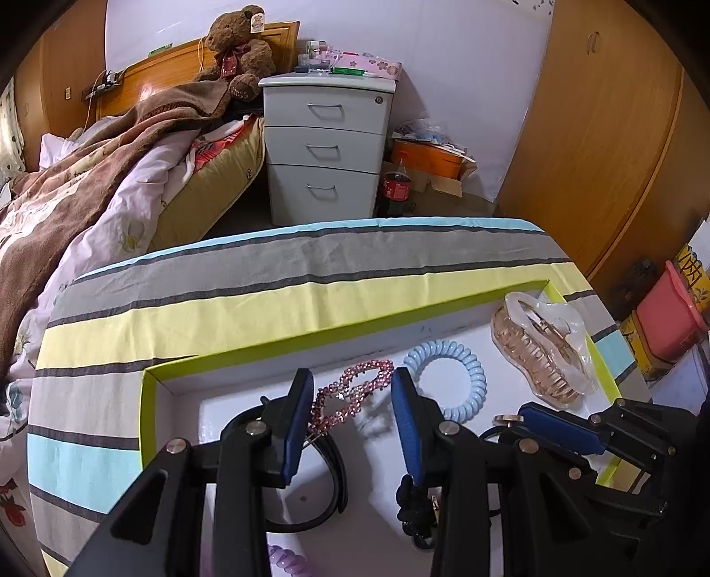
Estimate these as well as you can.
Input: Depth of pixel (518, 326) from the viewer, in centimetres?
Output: 14.5 cm
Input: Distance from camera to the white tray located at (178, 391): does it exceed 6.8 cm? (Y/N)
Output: Y
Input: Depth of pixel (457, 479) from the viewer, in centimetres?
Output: 5.6 cm
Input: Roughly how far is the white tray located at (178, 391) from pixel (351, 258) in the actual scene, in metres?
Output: 0.153 m
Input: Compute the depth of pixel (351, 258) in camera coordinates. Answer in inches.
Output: 8.3 in
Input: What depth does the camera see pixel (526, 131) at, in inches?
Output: 33.2 in
